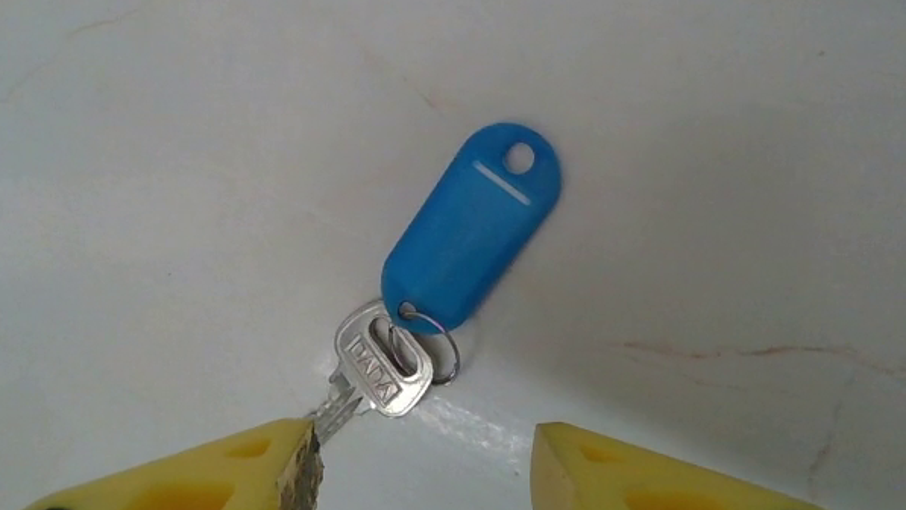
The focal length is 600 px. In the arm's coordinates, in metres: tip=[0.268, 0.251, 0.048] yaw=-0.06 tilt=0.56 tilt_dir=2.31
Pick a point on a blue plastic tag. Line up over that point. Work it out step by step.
Blue plastic tag: pixel (475, 225)
Going straight down, the gripper lands at: (491, 384)
Error right in the picture ≈ -0.003 m
Error up in the picture ≈ 0.034 m
Picture right, in the arm's axes = (cos(yaw), sin(yaw)) = (cos(-0.06), sin(-0.06)) = (0.998, -0.060)
Picture up, in the arm's axes = (-sin(yaw), cos(yaw)) = (0.060, 0.998)
Move = error right × picture right + error up × picture up = -0.003 × (0.998, -0.060) + 0.034 × (0.060, 0.998) = (-0.001, 0.034) m
Target = tip + move = (0.268, 0.251) + (-0.001, 0.034) = (0.267, 0.285) m
Length of the move = √((-0.001)² + 0.034²) = 0.034 m
Lined up before moving (within 0.02 m)? 0.034 ≥ 0.02, so no
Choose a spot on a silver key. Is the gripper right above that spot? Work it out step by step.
Silver key: pixel (381, 368)
Going straight down, the gripper lands at: (491, 384)
Error right in the picture ≈ -0.026 m
Error up in the picture ≈ 0.000 m
Picture right, in the arm's axes = (cos(yaw), sin(yaw)) = (cos(-0.06), sin(-0.06)) = (0.998, -0.060)
Picture up, in the arm's axes = (-sin(yaw), cos(yaw)) = (0.060, 0.998)
Move = error right × picture right + error up × picture up = -0.026 × (0.998, -0.060) + 0.000 × (0.060, 0.998) = (-0.026, 0.002) m
Target = tip + move = (0.268, 0.251) + (-0.026, 0.002) = (0.242, 0.253) m
Length of the move = √((-0.026)² + 0.002²) = 0.026 m
Lined up (within 0.02 m)? 0.026 ≥ 0.02, so no
